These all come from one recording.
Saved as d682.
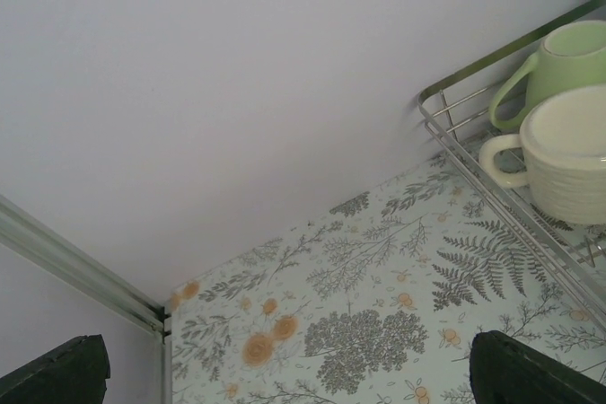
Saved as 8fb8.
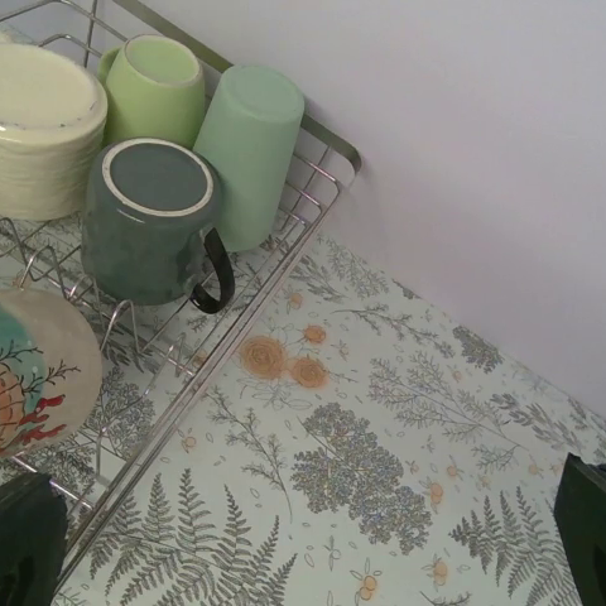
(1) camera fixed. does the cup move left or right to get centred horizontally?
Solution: right
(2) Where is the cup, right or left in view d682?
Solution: right
